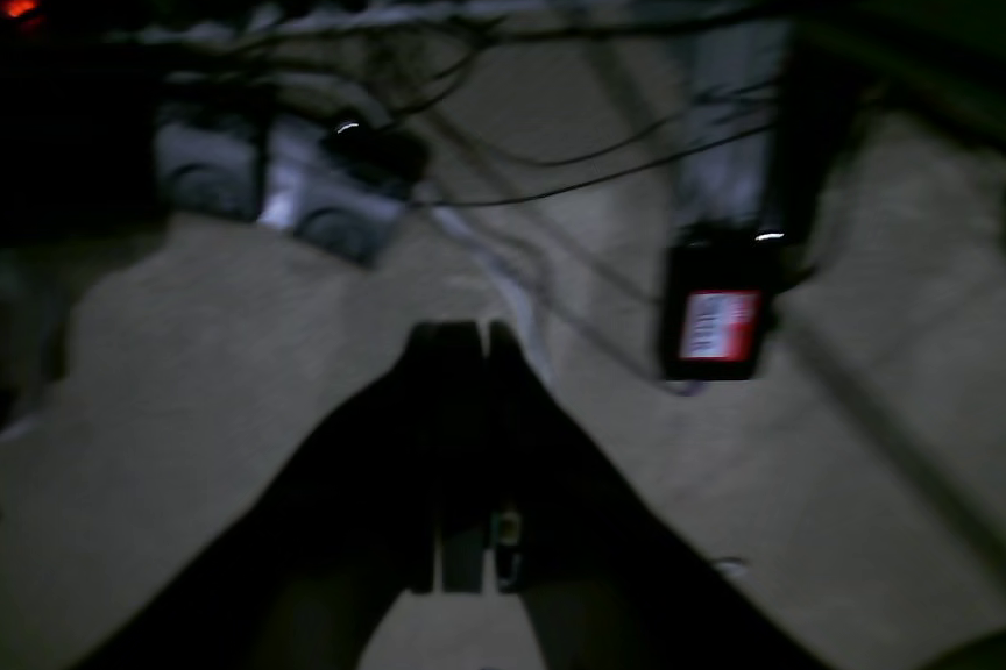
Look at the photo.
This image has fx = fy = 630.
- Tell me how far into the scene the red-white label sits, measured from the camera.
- 57.5 cm
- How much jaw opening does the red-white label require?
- 6.2 cm
